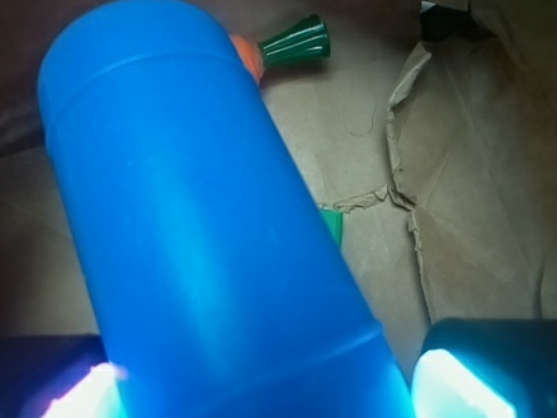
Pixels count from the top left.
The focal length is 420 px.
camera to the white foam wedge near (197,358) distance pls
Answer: No white foam wedge visible.
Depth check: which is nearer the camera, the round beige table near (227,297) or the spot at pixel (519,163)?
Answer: No round beige table in view.
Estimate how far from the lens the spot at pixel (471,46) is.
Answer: Approximately 19.4 centimetres.
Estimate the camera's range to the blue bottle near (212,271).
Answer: Approximately 7.4 centimetres.
